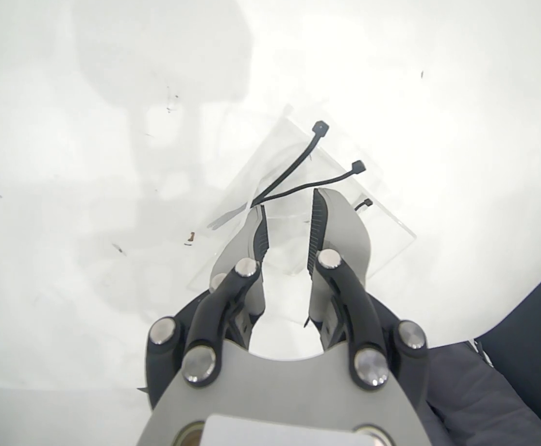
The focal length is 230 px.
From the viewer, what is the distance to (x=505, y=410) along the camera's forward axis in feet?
1.51

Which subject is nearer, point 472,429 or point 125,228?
point 125,228

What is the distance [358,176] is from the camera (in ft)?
0.48

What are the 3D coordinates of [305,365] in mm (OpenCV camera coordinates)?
(10, 37, 62)

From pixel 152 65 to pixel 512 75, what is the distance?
0.674 ft

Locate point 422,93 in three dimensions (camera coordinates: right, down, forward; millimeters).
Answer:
(88, -74, 122)

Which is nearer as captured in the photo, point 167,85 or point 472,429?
point 167,85

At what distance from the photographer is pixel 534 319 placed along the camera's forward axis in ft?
1.23

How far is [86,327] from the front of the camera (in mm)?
184

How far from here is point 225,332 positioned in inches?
2.87

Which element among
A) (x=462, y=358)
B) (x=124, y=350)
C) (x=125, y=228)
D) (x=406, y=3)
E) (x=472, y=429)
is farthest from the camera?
(x=462, y=358)

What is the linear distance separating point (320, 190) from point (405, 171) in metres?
0.08

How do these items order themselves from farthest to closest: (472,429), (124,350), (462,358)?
(462,358) → (472,429) → (124,350)

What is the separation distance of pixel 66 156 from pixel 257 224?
10.0 cm

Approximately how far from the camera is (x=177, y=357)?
72mm

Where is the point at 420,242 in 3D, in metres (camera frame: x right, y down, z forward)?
(0.134, 0.017, 0.199)

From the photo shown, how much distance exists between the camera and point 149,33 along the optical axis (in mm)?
89

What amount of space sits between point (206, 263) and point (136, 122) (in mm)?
99

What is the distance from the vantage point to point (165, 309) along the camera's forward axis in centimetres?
18.8

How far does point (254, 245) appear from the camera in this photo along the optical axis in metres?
0.10

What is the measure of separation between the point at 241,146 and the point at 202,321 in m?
0.09
